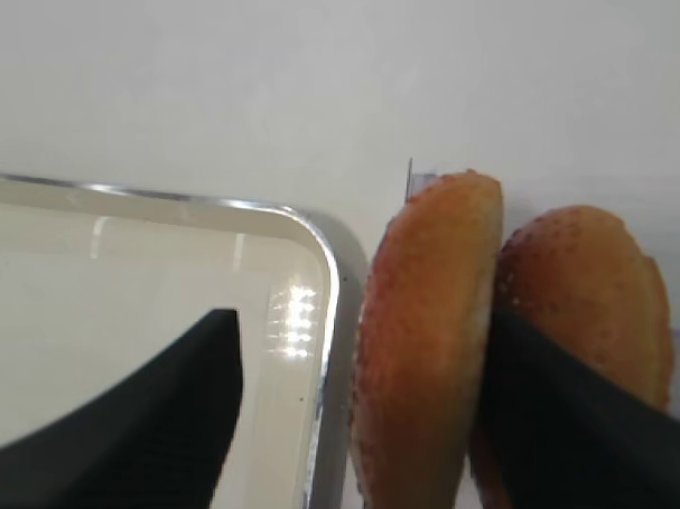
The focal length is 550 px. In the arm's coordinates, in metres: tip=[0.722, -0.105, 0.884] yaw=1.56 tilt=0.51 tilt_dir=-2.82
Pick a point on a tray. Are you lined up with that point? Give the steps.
Tray: pixel (110, 269)
Going straight down, the gripper lands at: (359, 344)
Offset right in the image ≈ -0.124 m
Offset up in the image ≈ 0.020 m
Image right, in the arm's axes = (cos(yaw), sin(yaw)) = (cos(1.56), sin(1.56)) = (0.011, 1.000)
Image up, in the arm's axes = (-sin(yaw), cos(yaw)) = (-1.000, 0.011)
Move = offset right · image right + offset up · image up = -0.124 · (0.011, 1.000) + 0.020 · (-1.000, 0.011) = (-0.021, -0.124) m
New position = tip + move = (0.722, -0.105) + (-0.021, -0.124) = (0.701, -0.229) m
Length of the move = √((-0.021)² + (-0.124)²) = 0.126 m
Lined up (within 0.02 m)? 0.126 ≥ 0.02, so no
